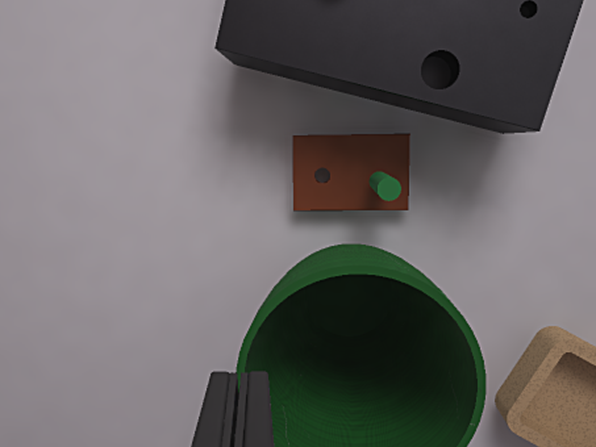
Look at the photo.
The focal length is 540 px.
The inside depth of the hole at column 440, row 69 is 1.9 centimetres.
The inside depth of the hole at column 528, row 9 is 1.0 centimetres.
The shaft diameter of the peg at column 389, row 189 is 1.1 centimetres.
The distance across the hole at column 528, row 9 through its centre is 0.8 centimetres.
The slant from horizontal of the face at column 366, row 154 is 0 deg.
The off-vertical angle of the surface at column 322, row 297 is 90 deg.
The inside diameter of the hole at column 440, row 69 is 1.7 centimetres.
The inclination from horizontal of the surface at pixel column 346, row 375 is 79 deg.
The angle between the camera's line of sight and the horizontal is 81 deg.
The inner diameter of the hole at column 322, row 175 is 0.9 centimetres.
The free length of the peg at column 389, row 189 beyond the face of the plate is 5.4 centimetres.
